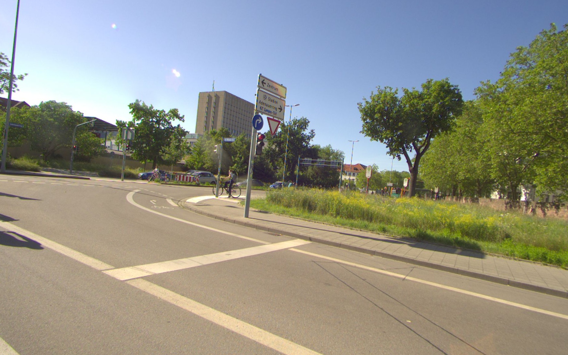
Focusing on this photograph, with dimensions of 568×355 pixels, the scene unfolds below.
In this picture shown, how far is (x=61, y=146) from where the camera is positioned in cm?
4676

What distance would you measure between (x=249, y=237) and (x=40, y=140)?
43.0 meters

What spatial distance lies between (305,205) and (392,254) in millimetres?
6886

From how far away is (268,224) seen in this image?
36.8ft

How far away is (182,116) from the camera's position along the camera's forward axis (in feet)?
182

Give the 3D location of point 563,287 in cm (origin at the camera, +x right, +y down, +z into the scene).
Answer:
(605, 230, 685)

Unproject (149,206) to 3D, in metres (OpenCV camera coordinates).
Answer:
(-5.61, 1.15, 13.19)

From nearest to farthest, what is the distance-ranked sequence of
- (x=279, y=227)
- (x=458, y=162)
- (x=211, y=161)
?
(x=279, y=227)
(x=458, y=162)
(x=211, y=161)

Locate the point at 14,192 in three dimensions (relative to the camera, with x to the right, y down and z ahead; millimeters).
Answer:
(-9968, 552, 11692)

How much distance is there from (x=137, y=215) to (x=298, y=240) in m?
5.40

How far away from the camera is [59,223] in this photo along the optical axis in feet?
24.7

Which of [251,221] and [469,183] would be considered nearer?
[251,221]

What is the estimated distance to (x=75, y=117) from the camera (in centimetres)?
3922

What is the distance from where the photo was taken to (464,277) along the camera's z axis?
7.24 metres

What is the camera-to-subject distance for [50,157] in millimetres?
48730

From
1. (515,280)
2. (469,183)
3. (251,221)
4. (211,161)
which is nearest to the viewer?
(515,280)

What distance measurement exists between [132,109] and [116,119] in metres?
2.96

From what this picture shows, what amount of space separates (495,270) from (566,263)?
118 inches

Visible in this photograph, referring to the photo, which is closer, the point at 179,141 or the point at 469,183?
the point at 179,141

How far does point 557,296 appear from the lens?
6.57 metres

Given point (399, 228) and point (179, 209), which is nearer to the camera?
point (399, 228)

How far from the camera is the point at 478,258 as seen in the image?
29.8ft

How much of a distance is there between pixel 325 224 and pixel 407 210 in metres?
4.65
